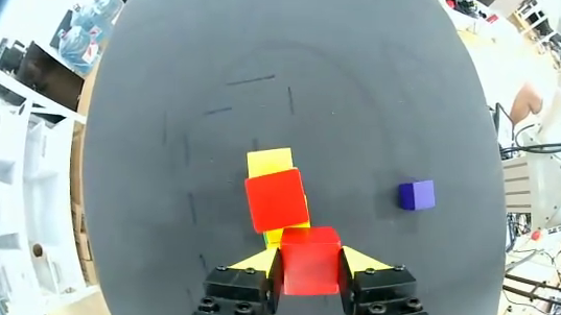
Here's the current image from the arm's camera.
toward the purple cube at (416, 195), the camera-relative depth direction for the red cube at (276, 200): farther
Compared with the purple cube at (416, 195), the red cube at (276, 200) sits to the left in the photo.
